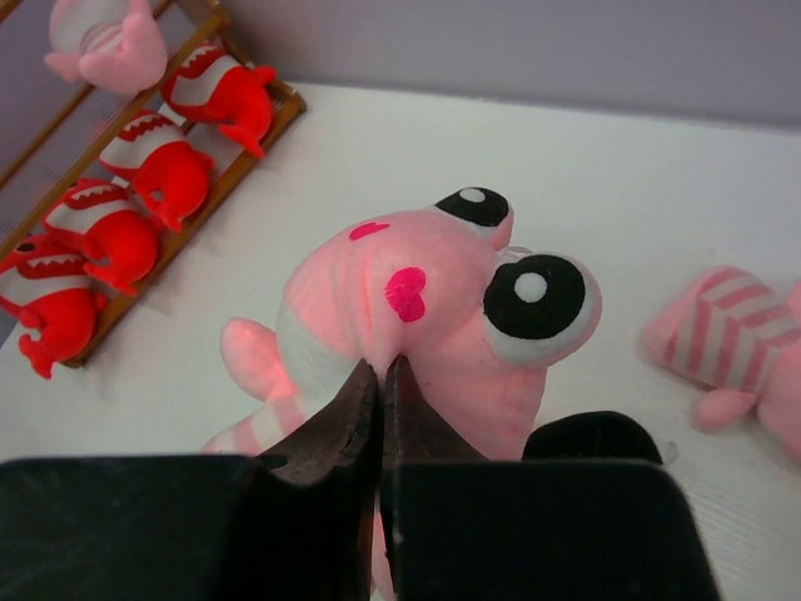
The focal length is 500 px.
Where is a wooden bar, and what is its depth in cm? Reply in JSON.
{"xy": [207, 30], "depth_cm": 60.4}
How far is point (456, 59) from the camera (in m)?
0.553
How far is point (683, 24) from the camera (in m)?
0.401
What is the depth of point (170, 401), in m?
0.598
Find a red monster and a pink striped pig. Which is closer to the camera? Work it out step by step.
Red monster: pixel (95, 219), depth ≈ 63.5 cm
Pink striped pig: pixel (727, 334), depth ≈ 34.0 cm
Depths: 34.0 < 63.5
Closer to the camera: pink striped pig
